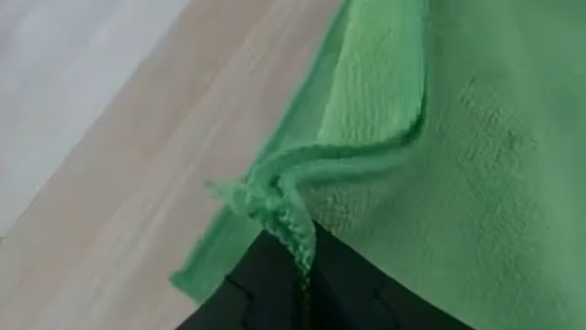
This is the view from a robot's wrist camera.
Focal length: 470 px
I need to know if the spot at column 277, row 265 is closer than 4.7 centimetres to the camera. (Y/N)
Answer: N
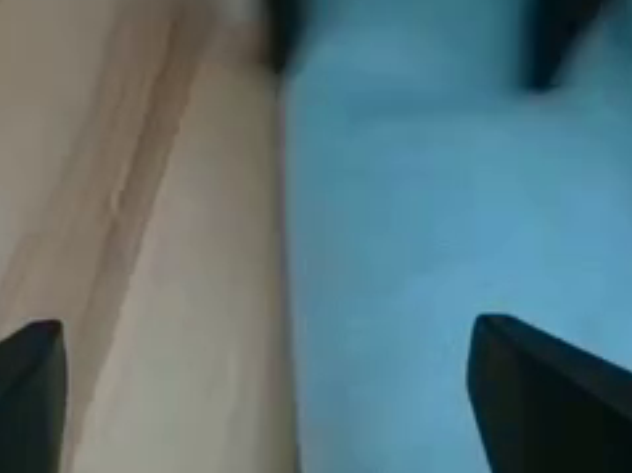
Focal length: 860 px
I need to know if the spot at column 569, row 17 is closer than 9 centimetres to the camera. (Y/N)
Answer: N
